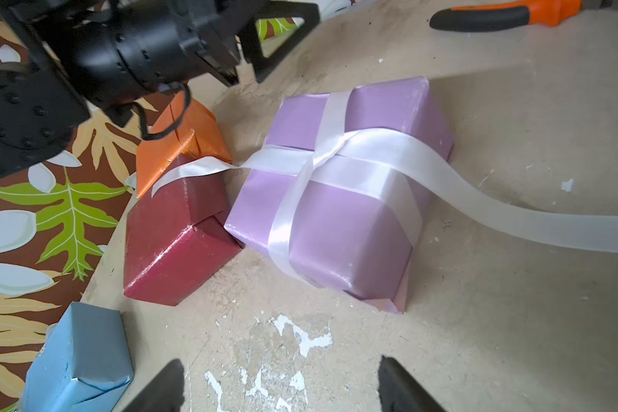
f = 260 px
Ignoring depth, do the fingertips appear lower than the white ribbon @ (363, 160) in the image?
yes
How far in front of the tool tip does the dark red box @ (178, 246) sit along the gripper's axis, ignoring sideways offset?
6.9in
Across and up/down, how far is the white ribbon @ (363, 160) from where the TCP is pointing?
2.0in right, 2.0in up
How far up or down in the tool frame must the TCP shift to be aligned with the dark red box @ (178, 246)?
2.1in down
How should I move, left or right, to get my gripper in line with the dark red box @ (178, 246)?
left
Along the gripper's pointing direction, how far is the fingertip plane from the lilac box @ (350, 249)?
2.5in
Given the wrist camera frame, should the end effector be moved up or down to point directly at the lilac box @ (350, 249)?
up
